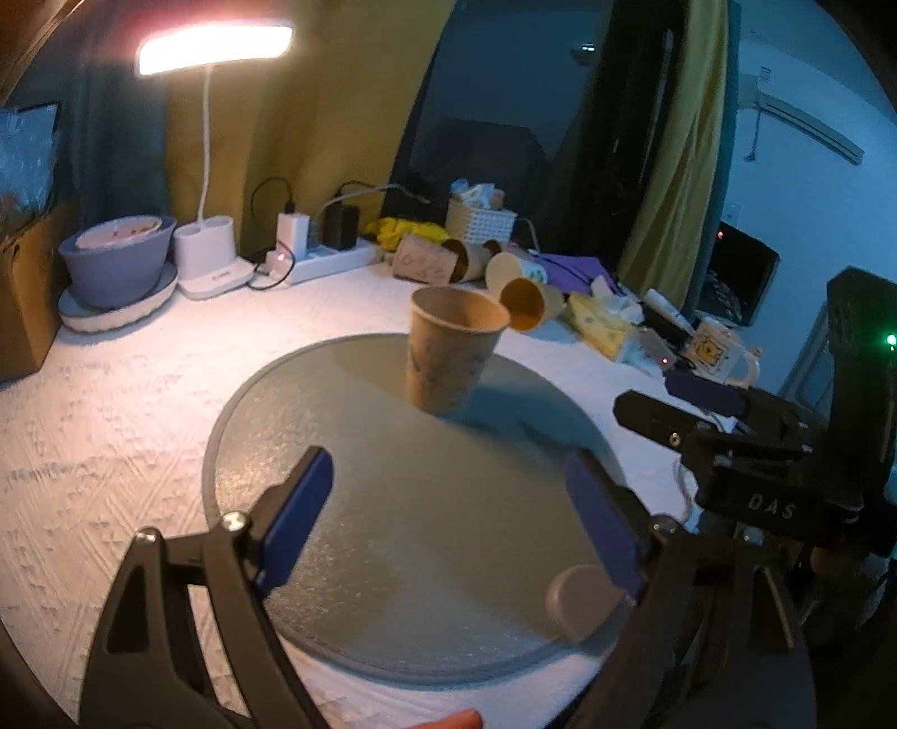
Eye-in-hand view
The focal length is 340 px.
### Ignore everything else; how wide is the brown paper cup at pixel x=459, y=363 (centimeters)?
For the brown paper cup at pixel x=459, y=363, the width is 6.0 cm.

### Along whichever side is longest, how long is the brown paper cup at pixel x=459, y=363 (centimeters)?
Along its longest axis, the brown paper cup at pixel x=459, y=363 measures 9.8 cm.

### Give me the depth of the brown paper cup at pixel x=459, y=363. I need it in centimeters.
The depth at the brown paper cup at pixel x=459, y=363 is 23.7 cm.

